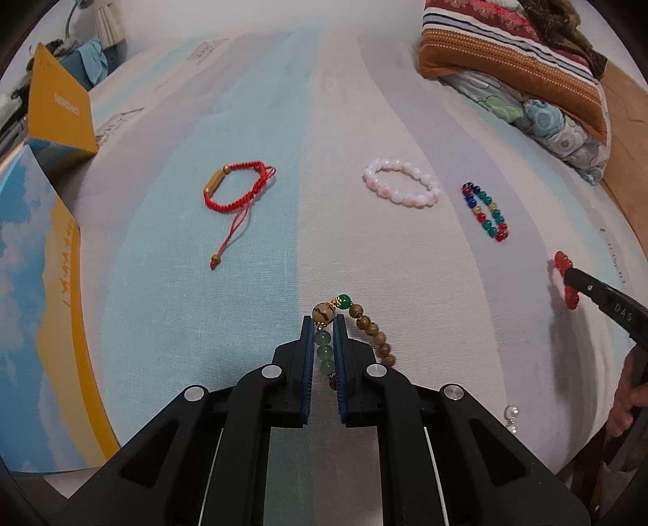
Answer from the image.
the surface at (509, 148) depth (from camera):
14.4 inches
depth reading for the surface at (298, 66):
17.7 inches
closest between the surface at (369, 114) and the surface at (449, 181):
The surface at (449, 181)
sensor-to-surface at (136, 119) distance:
11.6 inches
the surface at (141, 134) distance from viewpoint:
10.2 inches
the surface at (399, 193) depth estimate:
8.1 inches
